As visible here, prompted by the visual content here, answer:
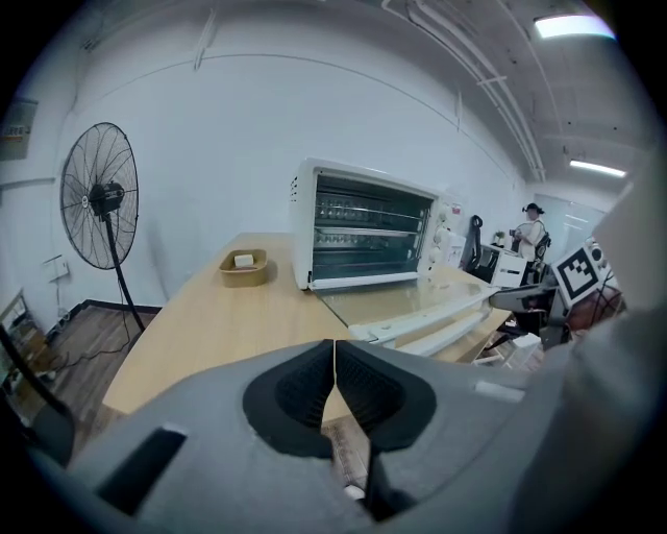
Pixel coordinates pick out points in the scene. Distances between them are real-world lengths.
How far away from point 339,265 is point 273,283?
0.17 metres

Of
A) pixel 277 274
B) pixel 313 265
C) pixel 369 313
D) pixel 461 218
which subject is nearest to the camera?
pixel 369 313

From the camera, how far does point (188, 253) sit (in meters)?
0.92

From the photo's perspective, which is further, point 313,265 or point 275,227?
point 275,227

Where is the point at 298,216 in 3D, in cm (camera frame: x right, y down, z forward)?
(-6.0, -8.4, 26.7)

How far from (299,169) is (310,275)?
20.3cm

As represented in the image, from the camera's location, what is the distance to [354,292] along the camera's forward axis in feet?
1.20

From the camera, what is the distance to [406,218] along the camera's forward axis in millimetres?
386

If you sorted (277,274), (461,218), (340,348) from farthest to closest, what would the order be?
(461,218)
(277,274)
(340,348)

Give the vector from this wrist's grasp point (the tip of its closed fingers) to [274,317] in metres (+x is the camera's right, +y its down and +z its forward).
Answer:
(-0.111, 0.041, 0.152)

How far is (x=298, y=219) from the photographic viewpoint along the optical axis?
27.0 cm

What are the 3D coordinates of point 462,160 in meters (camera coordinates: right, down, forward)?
(1.562, -1.259, 1.366)

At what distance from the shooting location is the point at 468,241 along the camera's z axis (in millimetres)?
1826

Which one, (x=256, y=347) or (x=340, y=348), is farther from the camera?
(x=256, y=347)

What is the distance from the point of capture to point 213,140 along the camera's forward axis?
2.402 ft

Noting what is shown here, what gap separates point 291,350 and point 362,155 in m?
1.36

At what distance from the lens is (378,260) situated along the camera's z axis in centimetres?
40.6

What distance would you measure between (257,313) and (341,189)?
0.29 meters

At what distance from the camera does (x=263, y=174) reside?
0.93 meters

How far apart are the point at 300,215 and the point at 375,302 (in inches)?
9.38

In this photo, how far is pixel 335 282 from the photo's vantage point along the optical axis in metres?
0.34

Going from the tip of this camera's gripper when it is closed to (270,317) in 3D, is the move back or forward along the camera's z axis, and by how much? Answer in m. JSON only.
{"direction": "forward", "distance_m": 0.151}

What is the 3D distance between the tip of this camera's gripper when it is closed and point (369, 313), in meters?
0.21

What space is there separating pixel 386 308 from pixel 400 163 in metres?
1.40

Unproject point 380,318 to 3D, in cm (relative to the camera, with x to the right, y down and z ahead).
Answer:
(9.2, 10.5, 28.6)

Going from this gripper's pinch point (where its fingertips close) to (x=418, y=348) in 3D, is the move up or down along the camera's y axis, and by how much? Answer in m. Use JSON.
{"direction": "down", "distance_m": 0.049}

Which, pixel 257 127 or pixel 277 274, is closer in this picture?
pixel 277 274
